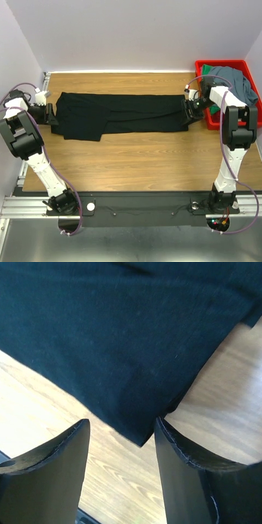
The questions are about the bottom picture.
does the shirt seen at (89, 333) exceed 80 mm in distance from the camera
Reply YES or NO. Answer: YES
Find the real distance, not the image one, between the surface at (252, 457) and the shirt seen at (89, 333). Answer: Roughly 150 mm.
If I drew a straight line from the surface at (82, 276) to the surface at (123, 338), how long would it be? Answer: Straight line: 46 mm.
